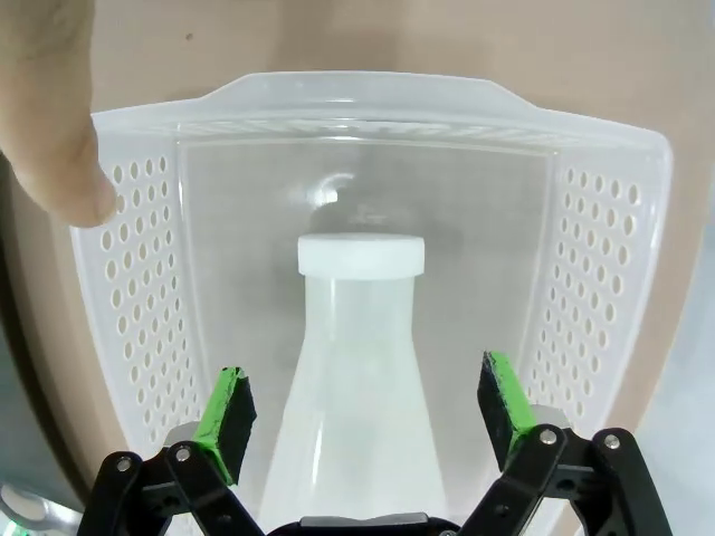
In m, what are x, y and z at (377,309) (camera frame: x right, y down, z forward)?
(0.007, 0.012, 0.150)

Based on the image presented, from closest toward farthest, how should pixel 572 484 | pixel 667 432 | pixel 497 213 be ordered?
pixel 572 484 < pixel 497 213 < pixel 667 432

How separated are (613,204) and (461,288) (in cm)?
9.0

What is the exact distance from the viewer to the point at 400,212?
19.2 cm

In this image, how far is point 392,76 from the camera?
10.3cm

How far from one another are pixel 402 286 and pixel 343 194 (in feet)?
0.204

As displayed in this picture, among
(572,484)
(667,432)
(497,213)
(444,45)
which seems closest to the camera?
(572,484)

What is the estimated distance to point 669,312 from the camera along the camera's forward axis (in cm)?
21.0

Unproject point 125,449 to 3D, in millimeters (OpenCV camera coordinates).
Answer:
(-178, 131, 254)

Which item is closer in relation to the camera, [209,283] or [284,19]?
[284,19]

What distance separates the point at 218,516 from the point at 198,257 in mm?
153

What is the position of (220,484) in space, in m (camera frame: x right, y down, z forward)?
(-0.031, 0.047, 0.080)

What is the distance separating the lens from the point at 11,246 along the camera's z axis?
0.653 ft

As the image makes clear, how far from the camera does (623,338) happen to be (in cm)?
13.3

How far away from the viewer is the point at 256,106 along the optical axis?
10.9 centimetres

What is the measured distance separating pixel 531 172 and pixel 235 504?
0.609 ft

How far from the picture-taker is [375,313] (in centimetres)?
15.0

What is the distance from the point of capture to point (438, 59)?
16.7 centimetres

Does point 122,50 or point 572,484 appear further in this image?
point 122,50

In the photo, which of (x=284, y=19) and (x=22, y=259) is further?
(x=22, y=259)

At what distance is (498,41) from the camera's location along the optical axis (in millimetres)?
163

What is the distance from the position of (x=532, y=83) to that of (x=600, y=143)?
2.68 inches

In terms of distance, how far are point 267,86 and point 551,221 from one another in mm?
153
